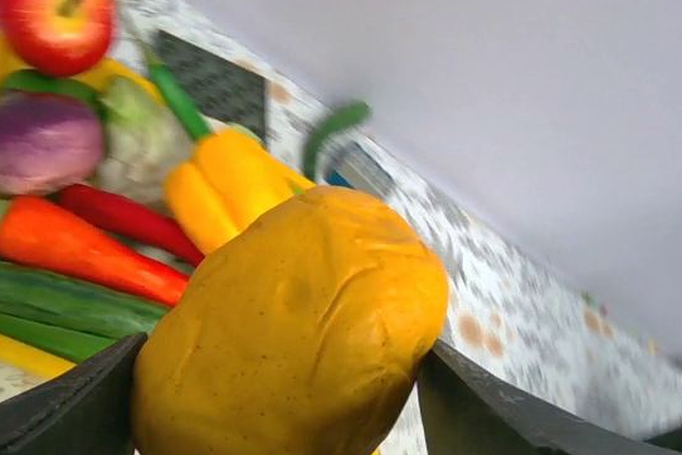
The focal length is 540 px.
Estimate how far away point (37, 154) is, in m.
0.297
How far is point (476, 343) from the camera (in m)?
0.632
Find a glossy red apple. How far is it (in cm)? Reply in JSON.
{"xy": [53, 6], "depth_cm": 33.3}
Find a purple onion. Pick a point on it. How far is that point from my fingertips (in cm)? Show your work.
Where the fingertips would meet: pixel (280, 349), depth ≈ 14.9 cm
Purple onion: pixel (39, 143), depth ≈ 29.5 cm
Forward = object depth - fingertip depth = 29.5 - 14.9 = 14.6 cm
Right of the fingertips ≈ -13.4 cm
Down from the fingertips ≈ -9.4 cm
Straight-line distance = sqrt(forward^2 + right^2 + down^2) = sqrt(14.6^2 + (-13.4)^2 + (-9.4)^2) = 21.9 cm
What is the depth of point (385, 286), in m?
0.115
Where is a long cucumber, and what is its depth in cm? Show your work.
Position in the image: (43, 296)
Edges: (19, 317), (29, 268)
Size in pixels = sqrt((29 - 19)^2 + (317 - 268)^2) = 50 px
Actual size ≈ 2.6 cm
Distance from the camera = focal length * actual size / size in pixels = 540 * 2.6 / 50 = 28.1 cm
